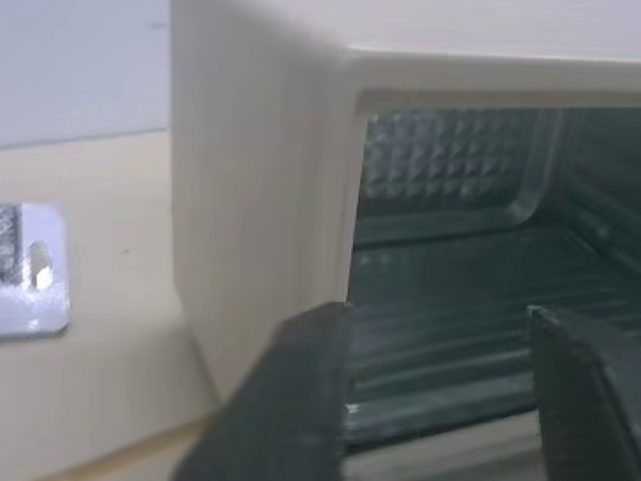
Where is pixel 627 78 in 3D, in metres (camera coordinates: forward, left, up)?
(0.200, -0.091, 0.048)

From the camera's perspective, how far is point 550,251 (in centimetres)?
41.4

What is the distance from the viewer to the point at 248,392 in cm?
7.3

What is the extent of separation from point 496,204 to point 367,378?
0.19 meters

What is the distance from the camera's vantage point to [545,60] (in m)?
0.19

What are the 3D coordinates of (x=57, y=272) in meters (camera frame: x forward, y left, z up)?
(0.380, 0.138, -0.018)

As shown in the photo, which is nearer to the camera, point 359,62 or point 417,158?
point 359,62

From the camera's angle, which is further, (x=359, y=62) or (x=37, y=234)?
(x=37, y=234)

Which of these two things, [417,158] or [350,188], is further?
[417,158]

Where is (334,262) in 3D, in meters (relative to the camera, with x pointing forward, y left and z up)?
(0.200, -0.004, -0.007)

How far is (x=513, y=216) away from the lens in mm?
440

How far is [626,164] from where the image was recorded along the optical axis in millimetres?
383

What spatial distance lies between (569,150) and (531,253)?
0.234 ft

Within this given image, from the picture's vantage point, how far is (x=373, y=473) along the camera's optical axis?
0.24 metres

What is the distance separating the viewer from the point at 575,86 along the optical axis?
0.644ft

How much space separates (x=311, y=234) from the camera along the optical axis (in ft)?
0.65

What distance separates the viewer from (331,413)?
6.9 cm

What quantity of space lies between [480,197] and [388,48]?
0.27 metres

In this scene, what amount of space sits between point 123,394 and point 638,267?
0.928 feet

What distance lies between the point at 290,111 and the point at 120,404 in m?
0.20

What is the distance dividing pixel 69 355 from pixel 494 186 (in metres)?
0.27
